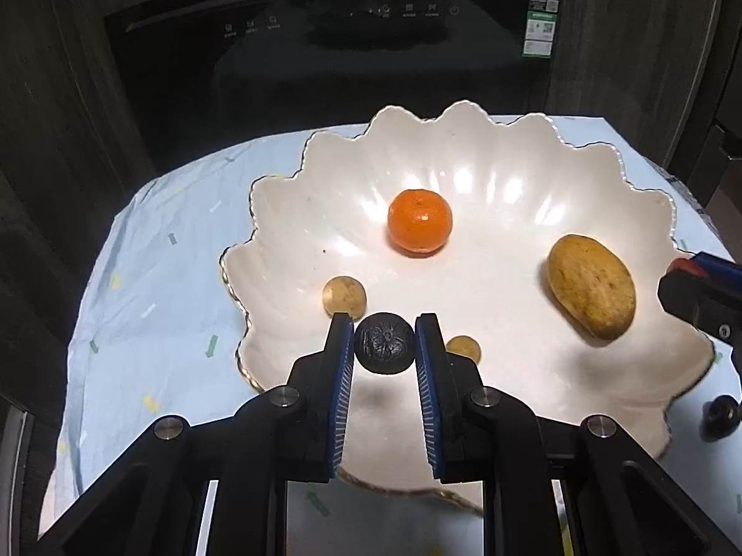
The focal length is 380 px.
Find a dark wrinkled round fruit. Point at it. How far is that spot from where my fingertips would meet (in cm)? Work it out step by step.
Where the fingertips would meet: pixel (383, 328), depth ≈ 13.1 cm
Dark wrinkled round fruit: pixel (382, 339), depth ≈ 11.4 cm
Forward = object depth - fingertip depth = 11.4 - 13.1 = -1.7 cm
Right of the fingertips ≈ 0.0 cm
Down from the fingertips ≈ -0.1 cm
Total distance = √(forward² + right² + down²) = √((-1.7)² + 0.0² + (-0.1)²) = 1.7 cm
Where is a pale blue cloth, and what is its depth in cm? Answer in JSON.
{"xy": [157, 333], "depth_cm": 22.1}
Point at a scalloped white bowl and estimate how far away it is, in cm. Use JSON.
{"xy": [518, 190], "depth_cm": 29.1}
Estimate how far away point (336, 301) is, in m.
0.218
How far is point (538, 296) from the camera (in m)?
0.238
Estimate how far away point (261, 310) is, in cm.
18.5
